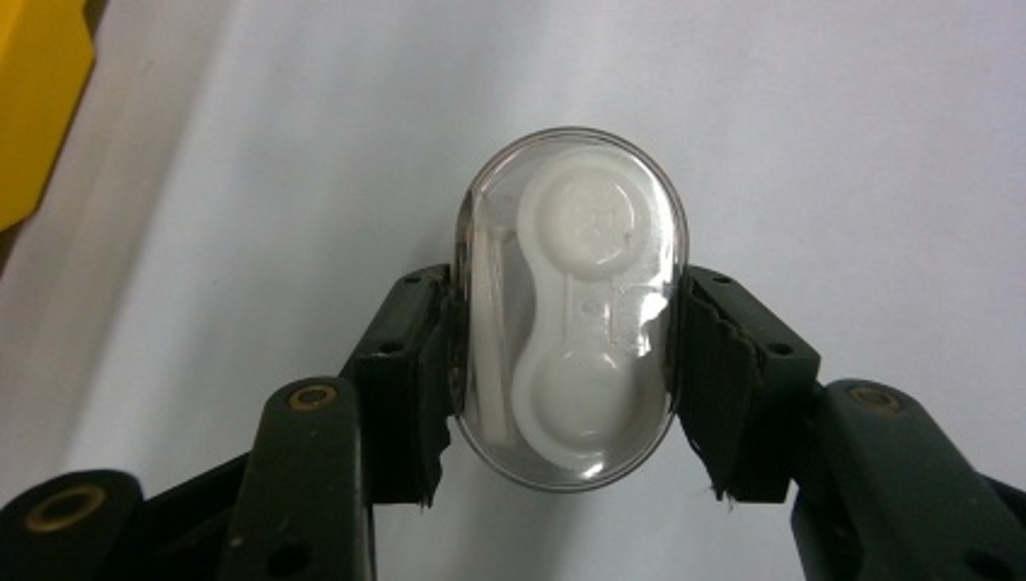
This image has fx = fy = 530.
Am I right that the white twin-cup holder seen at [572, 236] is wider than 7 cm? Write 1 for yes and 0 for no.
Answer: 0
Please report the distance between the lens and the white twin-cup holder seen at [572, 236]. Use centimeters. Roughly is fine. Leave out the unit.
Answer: 8
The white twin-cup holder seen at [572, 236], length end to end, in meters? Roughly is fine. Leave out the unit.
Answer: 0.06
